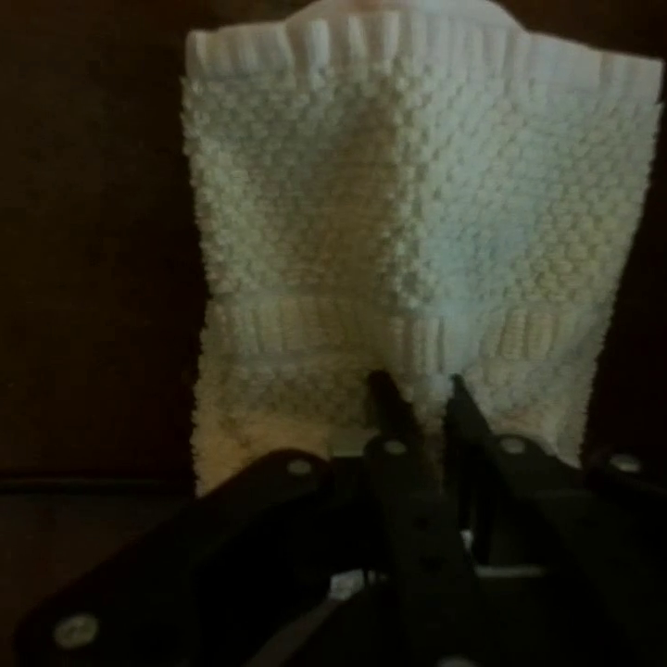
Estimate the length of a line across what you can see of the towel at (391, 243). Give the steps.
Actual size: about 10.4 cm
Endpoints: (202, 249), (633, 237)
Apparent size = sqrt((633 - 202)^2 + (249 - 237)^2) = 431 px
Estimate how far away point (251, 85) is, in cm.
15.1
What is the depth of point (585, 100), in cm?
15.6
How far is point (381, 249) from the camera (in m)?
0.151
